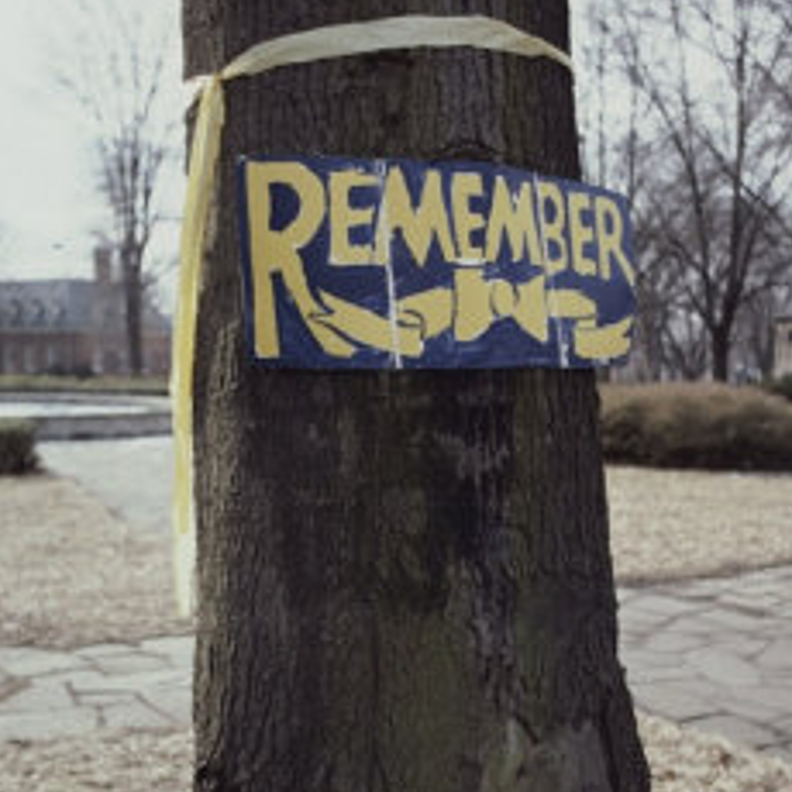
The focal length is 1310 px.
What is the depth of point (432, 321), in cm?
195.8
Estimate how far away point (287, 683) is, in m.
2.051
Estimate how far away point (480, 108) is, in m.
1.983
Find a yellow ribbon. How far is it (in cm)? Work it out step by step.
Location: (204, 194)
Endpoints: (177, 594), (404, 15)
Size in the image = √((404 − 177)² + (594 − 15)²) = 622 px
Actual size ≈ 92.9 cm
Depth = focal length × actual size / size in the image = 1310 × 92.9 / 622 = 195.7 cm
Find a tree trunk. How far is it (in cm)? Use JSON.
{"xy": [401, 583], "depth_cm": 200.5}
